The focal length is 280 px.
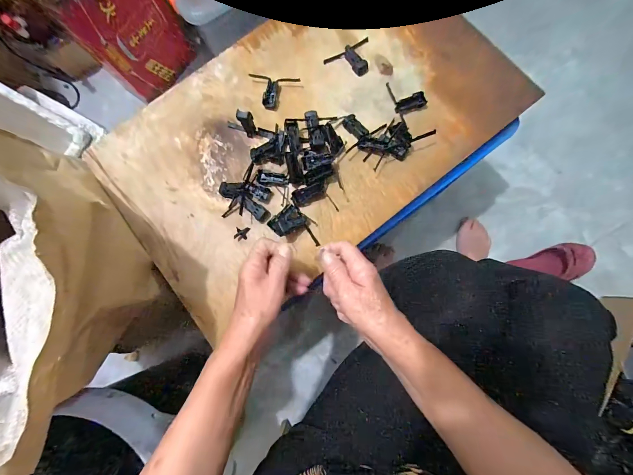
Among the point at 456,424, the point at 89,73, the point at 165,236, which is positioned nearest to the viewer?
the point at 456,424

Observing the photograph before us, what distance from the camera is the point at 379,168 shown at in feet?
1.456

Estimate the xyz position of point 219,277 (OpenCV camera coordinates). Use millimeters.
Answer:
(-146, 61, 424)

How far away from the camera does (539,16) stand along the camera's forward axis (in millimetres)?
877

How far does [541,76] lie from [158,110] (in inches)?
43.54

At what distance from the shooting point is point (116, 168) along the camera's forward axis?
17.93 inches

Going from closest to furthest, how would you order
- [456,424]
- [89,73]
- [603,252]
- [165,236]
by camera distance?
[456,424]
[165,236]
[603,252]
[89,73]

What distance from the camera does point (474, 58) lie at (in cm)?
44.9

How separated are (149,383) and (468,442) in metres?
0.574

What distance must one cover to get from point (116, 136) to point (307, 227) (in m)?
0.348

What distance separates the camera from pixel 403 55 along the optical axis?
46.6cm

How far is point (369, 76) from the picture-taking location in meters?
0.466

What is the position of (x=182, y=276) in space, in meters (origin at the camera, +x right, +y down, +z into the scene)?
(-0.202, 0.059, 0.425)

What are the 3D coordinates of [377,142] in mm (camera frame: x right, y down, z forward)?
(93, -144, 427)

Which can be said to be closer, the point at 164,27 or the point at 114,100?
the point at 164,27

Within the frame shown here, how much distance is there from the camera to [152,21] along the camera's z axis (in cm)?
67.9

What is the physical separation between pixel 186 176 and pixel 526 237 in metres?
0.824

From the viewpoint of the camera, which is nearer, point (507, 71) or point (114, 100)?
point (507, 71)

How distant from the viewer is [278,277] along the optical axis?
312 mm

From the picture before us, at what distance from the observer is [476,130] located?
445mm

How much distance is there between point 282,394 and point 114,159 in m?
0.603

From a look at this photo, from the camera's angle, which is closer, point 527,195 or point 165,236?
point 165,236

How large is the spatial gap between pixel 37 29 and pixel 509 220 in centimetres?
130.5
